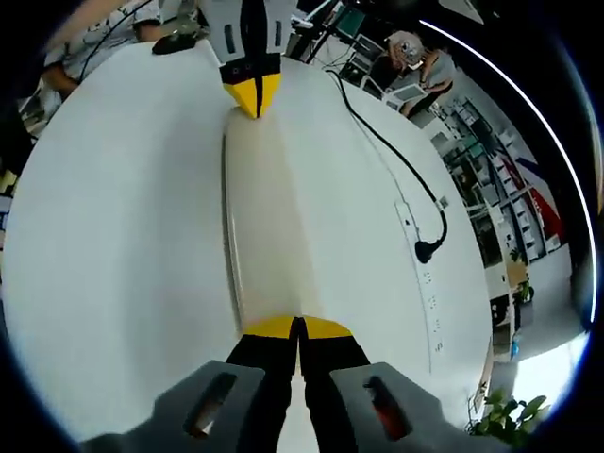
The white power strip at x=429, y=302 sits 25 cm from the camera.
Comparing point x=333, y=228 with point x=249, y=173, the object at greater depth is point x=333, y=228.
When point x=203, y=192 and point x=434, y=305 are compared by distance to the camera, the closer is point x=203, y=192.
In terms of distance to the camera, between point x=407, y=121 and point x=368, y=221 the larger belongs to point x=407, y=121.
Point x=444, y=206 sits 24 cm from the camera.
